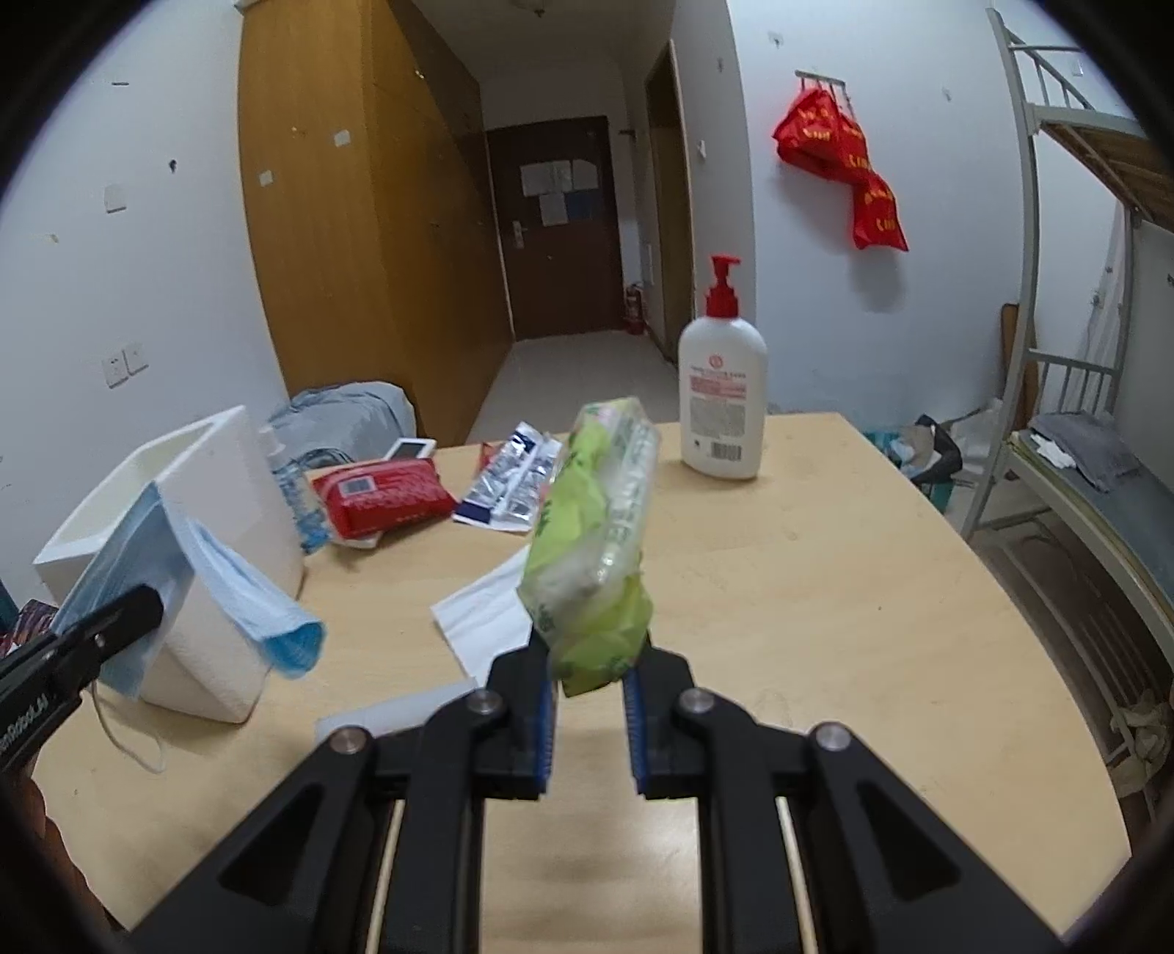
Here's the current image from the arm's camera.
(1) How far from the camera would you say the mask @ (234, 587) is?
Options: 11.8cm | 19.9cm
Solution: 11.8cm
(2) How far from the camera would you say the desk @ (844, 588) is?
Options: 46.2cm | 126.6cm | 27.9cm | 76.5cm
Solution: 27.9cm
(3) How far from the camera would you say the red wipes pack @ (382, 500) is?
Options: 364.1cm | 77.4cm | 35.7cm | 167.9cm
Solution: 35.7cm
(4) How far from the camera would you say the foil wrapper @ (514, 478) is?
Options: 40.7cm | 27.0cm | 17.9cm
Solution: 40.7cm
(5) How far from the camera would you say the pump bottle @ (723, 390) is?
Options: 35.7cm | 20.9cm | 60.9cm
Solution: 35.7cm
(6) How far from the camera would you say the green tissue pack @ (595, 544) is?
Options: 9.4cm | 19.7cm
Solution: 9.4cm
